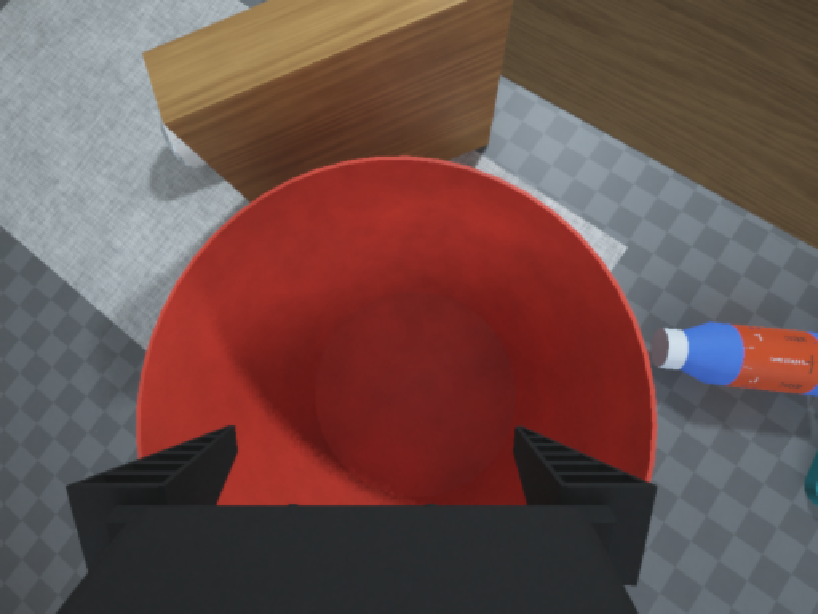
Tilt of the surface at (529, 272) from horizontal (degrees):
82
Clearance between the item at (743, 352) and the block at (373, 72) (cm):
21.2
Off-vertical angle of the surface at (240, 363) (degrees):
9
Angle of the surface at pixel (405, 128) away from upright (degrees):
0
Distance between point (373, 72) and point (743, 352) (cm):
31.2
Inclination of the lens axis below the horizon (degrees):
79
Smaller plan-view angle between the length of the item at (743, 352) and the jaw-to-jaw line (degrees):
6
